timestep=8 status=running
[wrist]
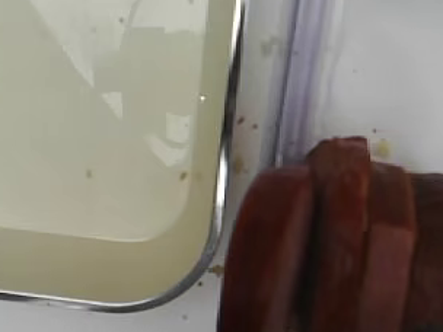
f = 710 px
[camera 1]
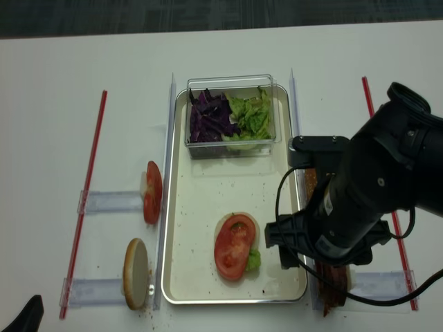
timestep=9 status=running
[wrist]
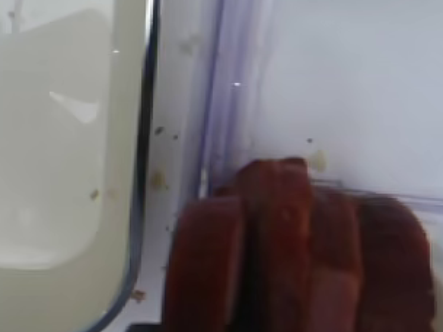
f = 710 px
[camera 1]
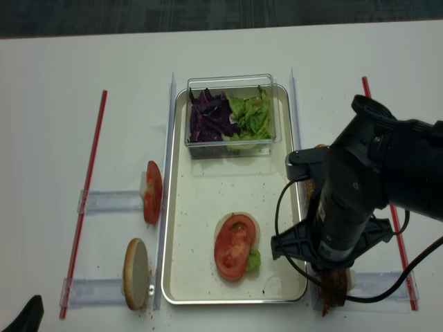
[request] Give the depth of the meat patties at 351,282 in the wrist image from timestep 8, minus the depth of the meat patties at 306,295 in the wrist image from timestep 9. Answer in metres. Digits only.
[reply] 0.02
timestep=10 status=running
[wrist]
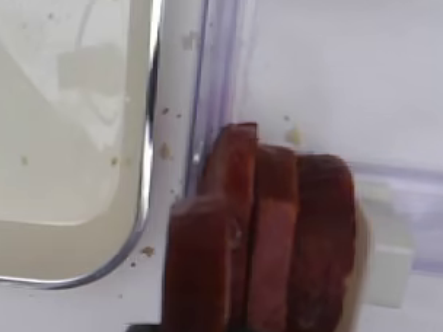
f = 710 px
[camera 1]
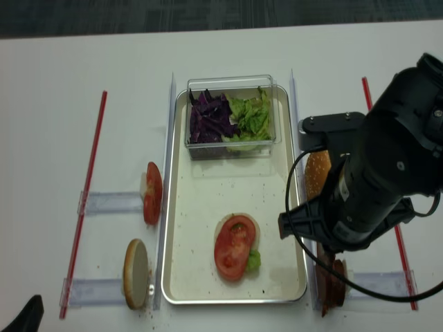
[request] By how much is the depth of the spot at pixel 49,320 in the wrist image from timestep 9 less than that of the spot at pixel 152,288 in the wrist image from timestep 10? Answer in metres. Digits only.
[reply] 0.07
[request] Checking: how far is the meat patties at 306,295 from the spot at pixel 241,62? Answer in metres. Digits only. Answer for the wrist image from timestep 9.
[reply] 0.06
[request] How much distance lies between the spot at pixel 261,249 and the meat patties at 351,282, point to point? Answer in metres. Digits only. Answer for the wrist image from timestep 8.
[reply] 0.03
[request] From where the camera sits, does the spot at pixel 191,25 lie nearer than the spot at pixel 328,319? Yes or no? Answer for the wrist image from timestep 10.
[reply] no
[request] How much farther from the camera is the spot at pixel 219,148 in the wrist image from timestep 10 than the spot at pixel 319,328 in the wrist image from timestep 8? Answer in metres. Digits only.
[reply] 0.04
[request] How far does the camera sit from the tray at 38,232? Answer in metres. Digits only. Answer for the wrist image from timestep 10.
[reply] 0.23
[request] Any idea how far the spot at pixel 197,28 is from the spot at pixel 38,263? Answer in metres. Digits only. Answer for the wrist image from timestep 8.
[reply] 0.08
